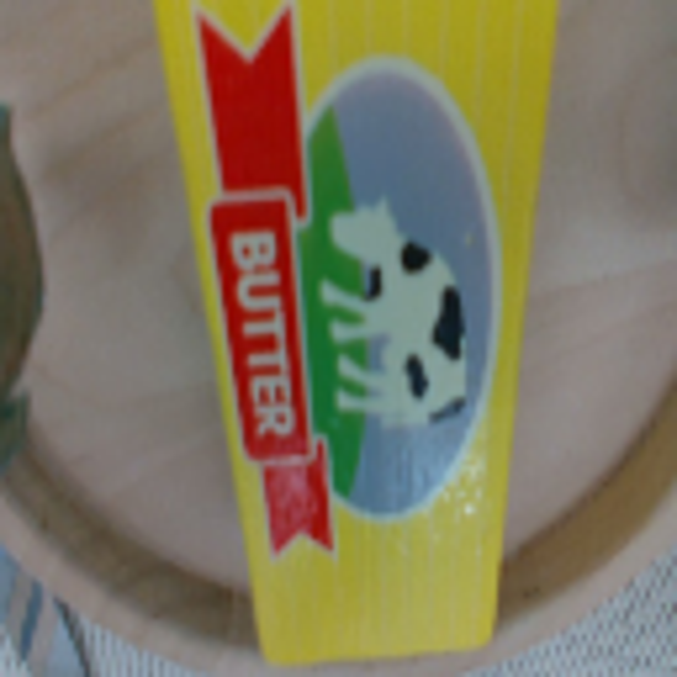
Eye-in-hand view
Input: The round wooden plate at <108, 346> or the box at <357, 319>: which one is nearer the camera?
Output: the box
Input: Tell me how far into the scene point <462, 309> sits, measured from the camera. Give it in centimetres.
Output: 7.2 cm
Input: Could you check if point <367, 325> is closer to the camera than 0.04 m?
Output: no
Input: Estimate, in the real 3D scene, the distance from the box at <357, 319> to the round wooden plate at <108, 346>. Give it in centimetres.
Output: 5.0 cm
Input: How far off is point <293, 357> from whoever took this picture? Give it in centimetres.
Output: 7.4 cm
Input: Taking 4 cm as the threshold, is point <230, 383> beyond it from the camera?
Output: yes
